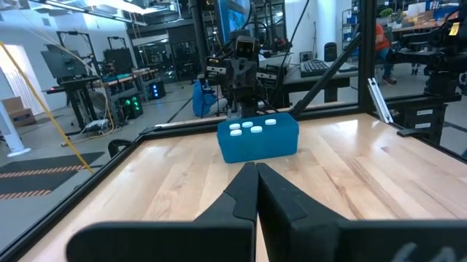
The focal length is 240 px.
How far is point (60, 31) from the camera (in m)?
4.24
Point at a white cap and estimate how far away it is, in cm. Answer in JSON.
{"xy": [257, 129], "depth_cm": 54.1}
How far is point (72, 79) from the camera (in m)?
3.93
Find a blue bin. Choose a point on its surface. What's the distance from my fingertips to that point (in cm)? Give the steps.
Where the fingertips would meet: pixel (257, 174), depth ≈ 11.0 cm
Blue bin: pixel (273, 143), depth ≈ 52.1 cm
Ahead = object depth - fingertip depth = 52.1 - 11.0 = 41.1 cm
Right of the fingertips ≈ 7.3 cm
Down from the fingertips ≈ 0.2 cm
Distance = √(ahead² + right² + down²) = √(41.1² + 7.3² + 0.2²) = 41.7 cm
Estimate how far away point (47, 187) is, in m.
2.46
